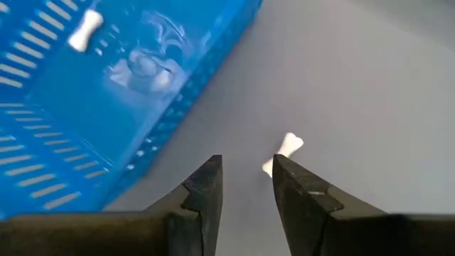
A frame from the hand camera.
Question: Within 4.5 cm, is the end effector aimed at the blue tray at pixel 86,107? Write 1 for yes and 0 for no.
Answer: 0

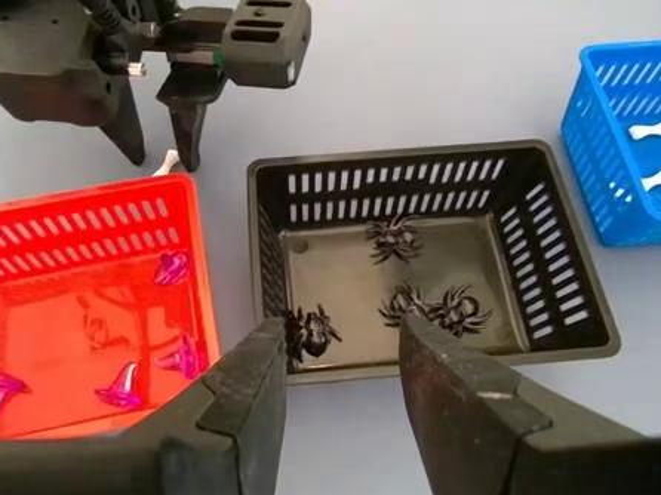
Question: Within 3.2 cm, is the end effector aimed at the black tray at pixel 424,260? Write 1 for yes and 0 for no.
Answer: 0

